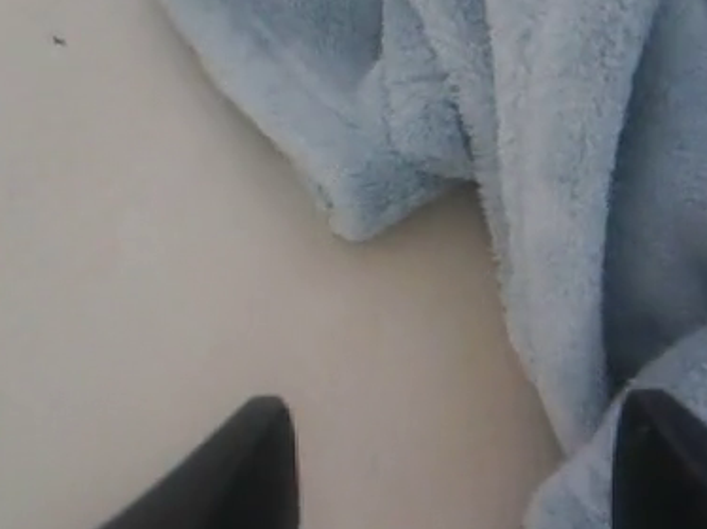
fingertip-to-towel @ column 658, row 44 distance: 4.8 in
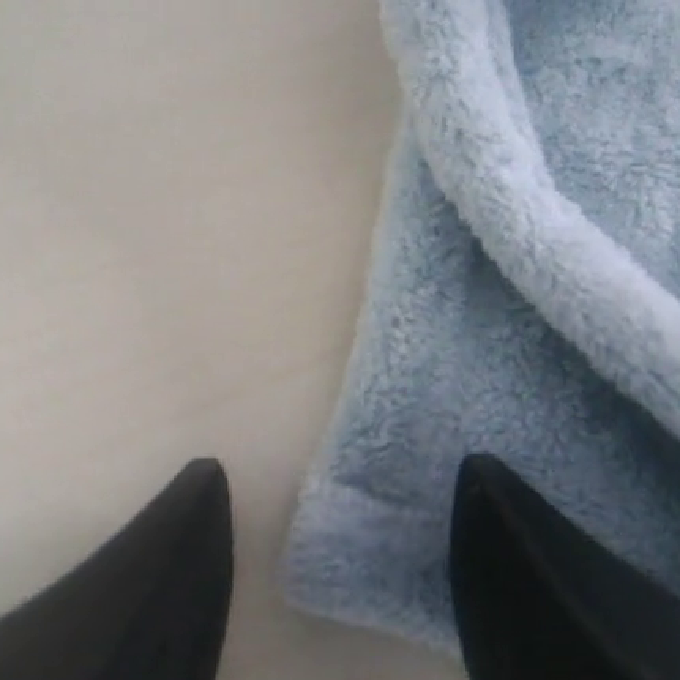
fingertip-to-towel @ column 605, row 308 distance: 2.1 in
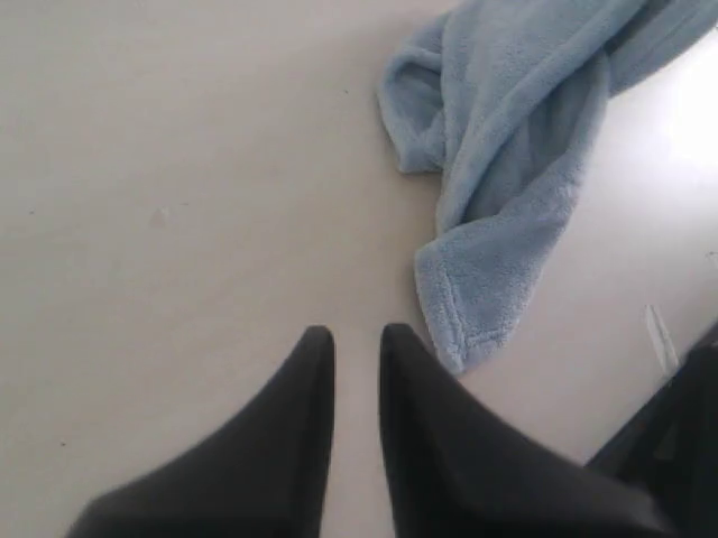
fingertip-to-towel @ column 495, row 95 distance: 13.5 in
